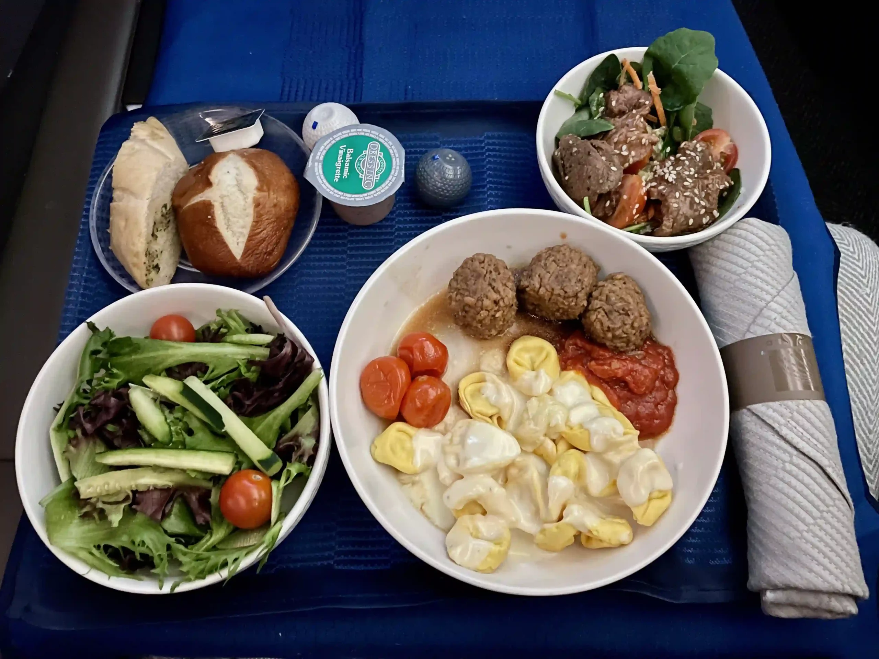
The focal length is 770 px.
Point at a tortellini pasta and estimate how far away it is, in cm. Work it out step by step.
Pixel: (526, 460)
Opposite edges: (370, 450), (668, 474)
Apparent size = √((668 - 370)² + (474 - 450)²) = 299 px
Actual size ≈ 15.9 cm
Distance from the camera = focal length × actual size / apparent size = 770 × 15.9 / 299 = 40.9 cm
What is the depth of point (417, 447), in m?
0.42
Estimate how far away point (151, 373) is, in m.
0.41
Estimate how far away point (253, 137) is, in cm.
49.9
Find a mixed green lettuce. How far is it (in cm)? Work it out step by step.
Pixel: (164, 494)
Opposite edges: (64, 549), (291, 341)
Apparent size = √((291 - 64)² + (549 - 341)²) = 308 px
Actual size ≈ 15.9 cm
Distance from the camera = focal length × actual size / apparent size = 770 × 15.9 / 308 = 39.8 cm
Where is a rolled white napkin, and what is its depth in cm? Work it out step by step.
Pixel: (782, 436)
Opposite edges: (739, 221), (820, 615)
Apparent size = √((820 - 739)² + (615 - 221)²) = 402 px
Actual size ≈ 21.1 cm
Distance from the camera = focal length × actual size / apparent size = 770 × 21.1 / 402 = 40.4 cm
